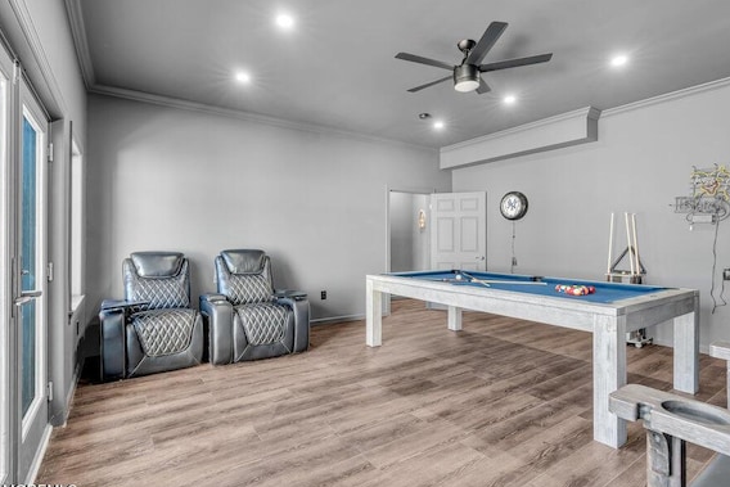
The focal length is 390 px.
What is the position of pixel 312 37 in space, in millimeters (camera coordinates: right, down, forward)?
(-404, -1595, 3036)

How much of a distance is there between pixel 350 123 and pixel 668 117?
12.0ft

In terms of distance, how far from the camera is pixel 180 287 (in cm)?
397

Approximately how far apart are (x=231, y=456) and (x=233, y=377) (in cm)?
130

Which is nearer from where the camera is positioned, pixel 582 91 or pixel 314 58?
pixel 314 58

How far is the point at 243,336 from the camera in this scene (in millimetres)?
3717

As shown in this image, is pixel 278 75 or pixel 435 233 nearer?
pixel 278 75

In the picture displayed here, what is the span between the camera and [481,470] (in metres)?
2.03

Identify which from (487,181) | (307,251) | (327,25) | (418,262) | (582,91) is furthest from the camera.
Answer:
(418,262)

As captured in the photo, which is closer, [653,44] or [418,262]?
[653,44]

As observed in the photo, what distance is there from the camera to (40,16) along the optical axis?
177cm

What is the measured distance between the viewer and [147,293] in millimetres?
3779

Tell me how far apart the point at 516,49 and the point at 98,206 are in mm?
4198

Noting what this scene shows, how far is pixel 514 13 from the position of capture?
2717 millimetres

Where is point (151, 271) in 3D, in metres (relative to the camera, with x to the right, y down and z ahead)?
(-2.13, 0.28, 3.89)

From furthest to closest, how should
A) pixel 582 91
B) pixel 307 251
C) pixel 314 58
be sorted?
1. pixel 307 251
2. pixel 582 91
3. pixel 314 58

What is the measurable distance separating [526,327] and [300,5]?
14.7 feet

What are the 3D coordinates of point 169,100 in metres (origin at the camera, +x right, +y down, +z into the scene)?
(-2.16, -1.57, 4.31)

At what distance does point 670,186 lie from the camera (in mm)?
4319

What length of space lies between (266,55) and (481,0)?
177 cm

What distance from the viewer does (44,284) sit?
2.25m

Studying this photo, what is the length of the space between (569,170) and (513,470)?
434 centimetres

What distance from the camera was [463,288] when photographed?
3341 millimetres
